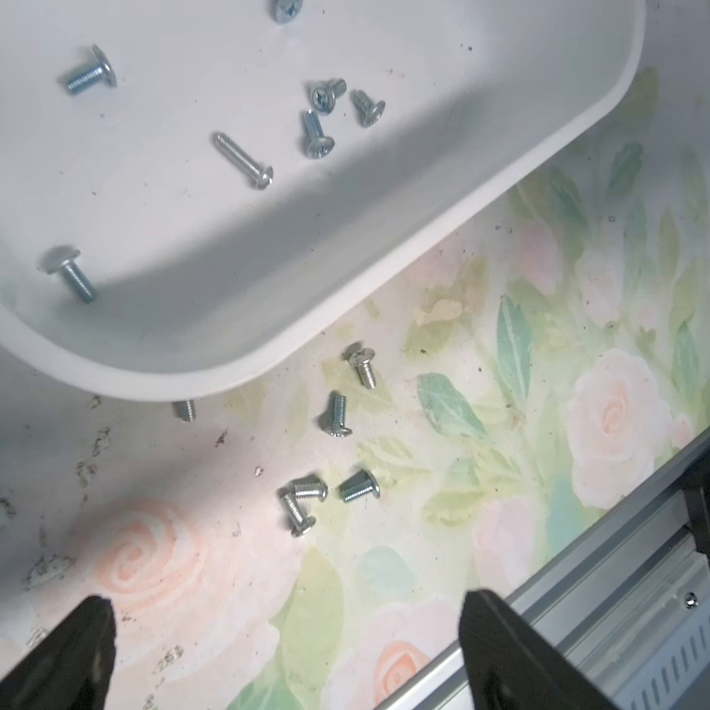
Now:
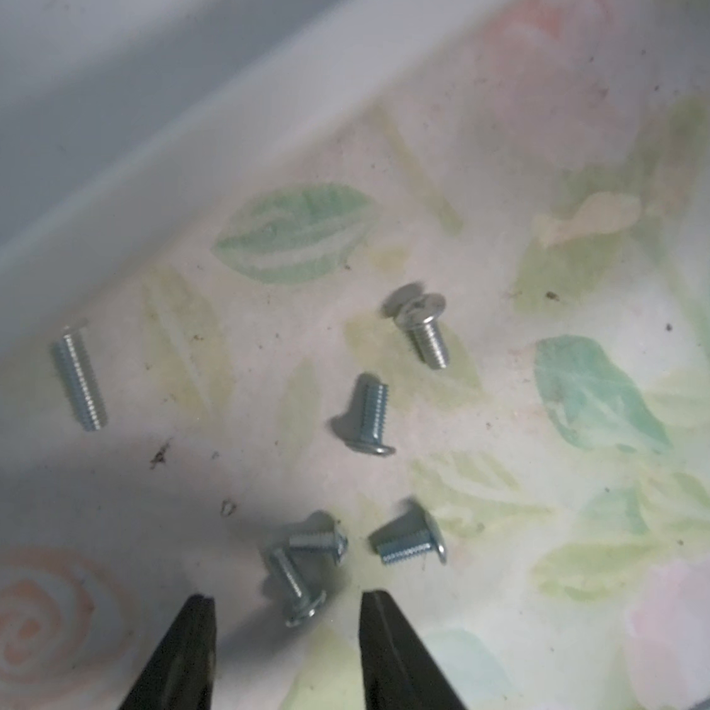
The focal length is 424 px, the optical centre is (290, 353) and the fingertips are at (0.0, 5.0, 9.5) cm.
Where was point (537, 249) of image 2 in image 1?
[415, 327]
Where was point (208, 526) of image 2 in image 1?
[247, 482]
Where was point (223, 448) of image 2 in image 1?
[257, 434]
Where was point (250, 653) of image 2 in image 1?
[269, 566]
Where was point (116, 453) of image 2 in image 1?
[196, 437]
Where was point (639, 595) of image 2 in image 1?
[479, 522]
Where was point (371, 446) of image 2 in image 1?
[338, 431]
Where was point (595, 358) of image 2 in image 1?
[446, 385]
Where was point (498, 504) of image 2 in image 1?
[403, 467]
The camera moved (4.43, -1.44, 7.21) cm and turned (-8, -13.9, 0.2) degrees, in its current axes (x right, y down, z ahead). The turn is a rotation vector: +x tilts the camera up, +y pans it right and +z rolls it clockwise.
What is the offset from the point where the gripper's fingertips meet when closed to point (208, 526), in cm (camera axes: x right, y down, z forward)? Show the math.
Match in image 1: (247, 482)
Lens distortion: small
Without the rotation = (247, 482) rotated by (8, 13.9, -0.2) degrees = (351, 420)
Parallax in x = 351 − 208 = 143 px
Pixels from centre = 351 − 290 = 61 px
Depth = (focal length × move right − pixels from centre × move ahead) ÷ parallax = (424 × 4.43 − 61 × 7.21) ÷ 143 = (1878.32 − 439.81) ÷ 143 = 1438.51 ÷ 143 = 10.1 cm
Right of the camera ≈ -1.9 cm
Down from the camera ≈ 3.8 cm
Offset = (right, down, depth) − fingertips = (-1.9, 3.8, 10.1) − (0.0, 5.0, 9.5) = (-1.9, -1.2, 0.6) cm
Is that point where the fingertips would close? maybe
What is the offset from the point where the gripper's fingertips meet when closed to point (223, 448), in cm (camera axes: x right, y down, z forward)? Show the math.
Match in image 1: (257, 434)
Lens distortion: small
Without the rotation = (257, 434) rotated by (8, 13.9, -0.2) degrees = (361, 374)
Parallax in x = 361 − 223 = 138 px
Pixels from centre = 361 − 290 = 71 px
Depth = (focal length × move right − pixels from centre × move ahead) ÷ parallax = (424 × 4.43 − 71 × 7.21) ÷ 138 = (1878.32 − 511.91) ÷ 138 = 1366.41 ÷ 138 = 9.9 cm
Right of the camera = (x − centre x) × depth ÷ focal length = (223 − 290) × 9.9 ÷ 424 = -1.6 cm
Down from the camera = (y − centre y) × depth ÷ focal length = (448 − 353) × 9.9 ÷ 424 = 2.2 cm
Offset = (right, down, depth) − fingertips = (-1.6, 2.2, 9.9) − (0.0, 5.0, 9.5) = (-1.6, -2.8, 0.4) cm
Is that point where the fingertips would close? no
